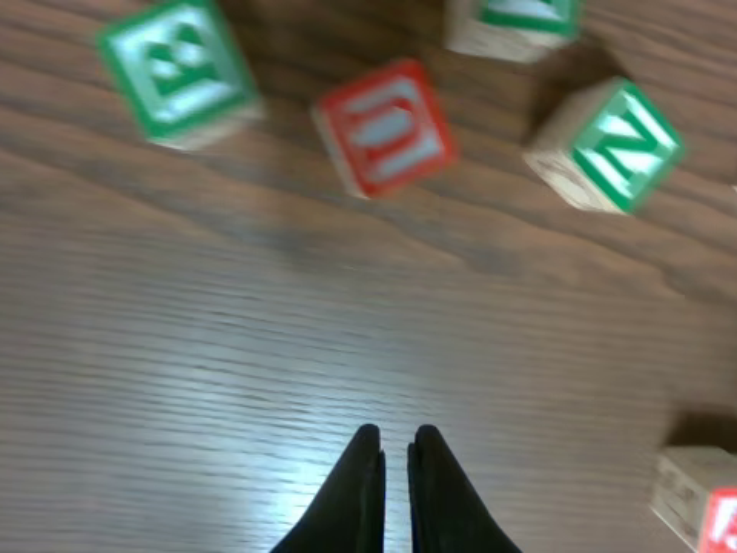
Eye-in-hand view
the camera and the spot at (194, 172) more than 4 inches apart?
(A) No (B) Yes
B
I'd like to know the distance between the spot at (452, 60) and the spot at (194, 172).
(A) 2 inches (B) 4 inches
B
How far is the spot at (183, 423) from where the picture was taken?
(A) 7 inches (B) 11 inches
A
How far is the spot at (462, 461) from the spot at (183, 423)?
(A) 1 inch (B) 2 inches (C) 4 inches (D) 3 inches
C
